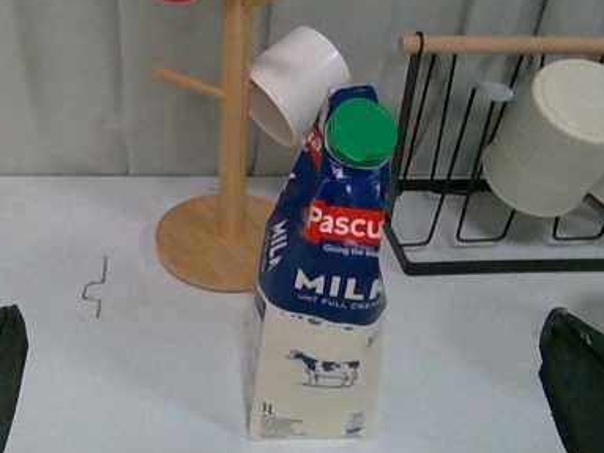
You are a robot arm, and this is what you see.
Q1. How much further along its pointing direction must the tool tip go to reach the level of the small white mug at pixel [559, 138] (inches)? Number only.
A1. 12.0

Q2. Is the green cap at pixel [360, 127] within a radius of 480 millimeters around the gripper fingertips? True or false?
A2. True.

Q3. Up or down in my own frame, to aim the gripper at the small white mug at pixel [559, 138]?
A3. down

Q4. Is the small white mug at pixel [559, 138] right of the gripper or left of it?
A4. right

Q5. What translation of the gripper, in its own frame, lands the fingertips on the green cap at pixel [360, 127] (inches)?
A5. 2.3 to the right / 2.1 down / 7.2 forward

